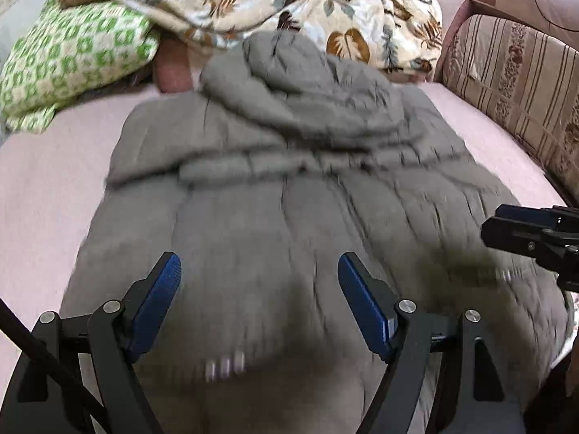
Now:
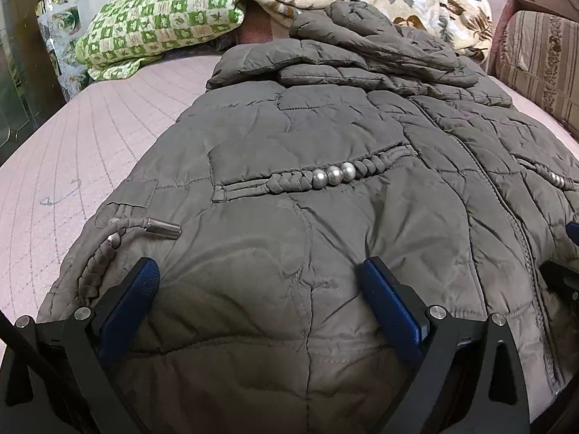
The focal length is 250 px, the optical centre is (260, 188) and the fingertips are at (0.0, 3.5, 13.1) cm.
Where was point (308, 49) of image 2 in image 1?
[211, 135]
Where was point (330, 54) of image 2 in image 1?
[238, 139]
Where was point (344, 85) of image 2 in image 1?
[254, 185]
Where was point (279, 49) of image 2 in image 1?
[175, 140]
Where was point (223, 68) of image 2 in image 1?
[117, 164]
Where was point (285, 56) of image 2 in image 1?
[183, 149]
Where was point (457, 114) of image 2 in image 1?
[394, 207]
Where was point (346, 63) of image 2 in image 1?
[258, 149]
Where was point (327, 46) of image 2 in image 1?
[235, 124]
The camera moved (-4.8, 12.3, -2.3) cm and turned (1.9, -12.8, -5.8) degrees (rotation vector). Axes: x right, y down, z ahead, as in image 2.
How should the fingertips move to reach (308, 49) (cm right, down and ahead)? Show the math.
In image 1: (211, 135)
Lens distortion: too large to triangulate
Depth ≈ 26.8 cm
Right of the camera ≈ 5.9 cm
Down from the camera ≈ -17.1 cm
From the fingertips = (right, down, depth) - fingertips = (5.9, -17.1, 26.8) - (0.0, 3.5, 13.1) = (5.9, -20.6, 13.7) cm
Between the fingers? no
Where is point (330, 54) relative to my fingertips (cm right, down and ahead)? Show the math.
In image 1: (238, 139)
Lens distortion: too large to triangulate
Depth ≈ 26.1 cm
Right of the camera ≈ 8.4 cm
Down from the camera ≈ -16.2 cm
From the fingertips = (right, down, depth) - fingertips = (8.4, -16.2, 26.1) - (0.0, 3.5, 13.1) = (8.4, -19.7, 13.0) cm
Between the fingers? no
